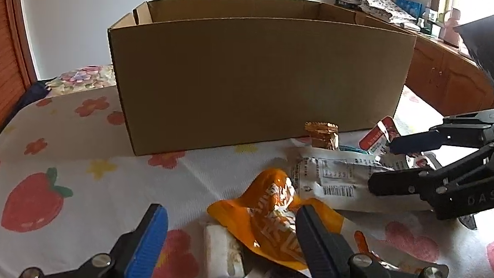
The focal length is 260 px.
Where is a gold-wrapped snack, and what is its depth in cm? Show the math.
Pixel: (322, 134)
Endpoints: (308, 136), (338, 136)
Span in the image = 338 - 308 = 30 px
True span: about 2.8 cm
Distance = focal length * true span / span in the image = 260 * 2.8 / 30 = 24.3 cm
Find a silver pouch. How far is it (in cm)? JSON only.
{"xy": [336, 183], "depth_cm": 17.9}
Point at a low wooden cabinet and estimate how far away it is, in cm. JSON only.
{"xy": [445, 73], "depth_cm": 95.3}
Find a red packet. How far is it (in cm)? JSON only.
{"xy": [378, 134], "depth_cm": 23.7}
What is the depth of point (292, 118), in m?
0.237
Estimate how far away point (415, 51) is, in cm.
113.4
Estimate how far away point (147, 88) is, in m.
0.190
